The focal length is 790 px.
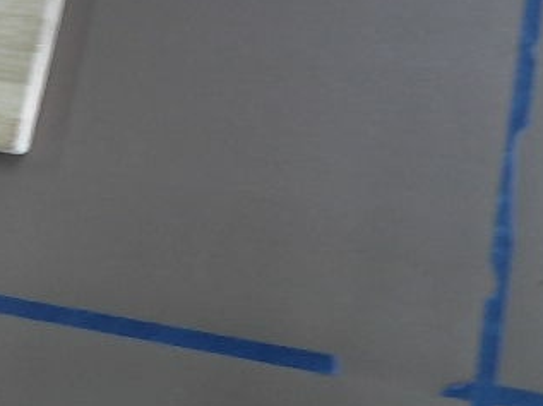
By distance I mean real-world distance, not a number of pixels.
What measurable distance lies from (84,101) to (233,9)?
9.8 centimetres

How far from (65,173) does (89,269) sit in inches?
2.15

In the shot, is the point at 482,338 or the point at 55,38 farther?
the point at 55,38

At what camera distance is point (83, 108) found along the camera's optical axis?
43.1 cm

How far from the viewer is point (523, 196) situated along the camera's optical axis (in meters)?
0.418

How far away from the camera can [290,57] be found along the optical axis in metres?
0.430

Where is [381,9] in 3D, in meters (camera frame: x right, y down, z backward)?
(0.059, -0.105, -0.432)

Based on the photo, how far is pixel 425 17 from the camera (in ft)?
1.411

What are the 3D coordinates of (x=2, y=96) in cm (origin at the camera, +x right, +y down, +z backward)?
(-14.6, -5.8, -41.6)

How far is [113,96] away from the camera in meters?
0.431

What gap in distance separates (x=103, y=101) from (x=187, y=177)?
0.211 ft

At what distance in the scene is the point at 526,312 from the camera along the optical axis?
0.411 m

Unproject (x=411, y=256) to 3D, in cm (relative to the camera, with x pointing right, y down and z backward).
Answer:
(7.1, 2.7, -41.6)

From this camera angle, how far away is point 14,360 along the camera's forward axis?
41.6 centimetres

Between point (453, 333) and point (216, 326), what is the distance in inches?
4.65

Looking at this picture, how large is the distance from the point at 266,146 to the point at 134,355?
130mm

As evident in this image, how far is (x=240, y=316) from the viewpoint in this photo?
41.5 centimetres

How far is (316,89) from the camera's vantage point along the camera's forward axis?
0.428 metres

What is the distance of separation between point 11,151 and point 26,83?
0.038 m
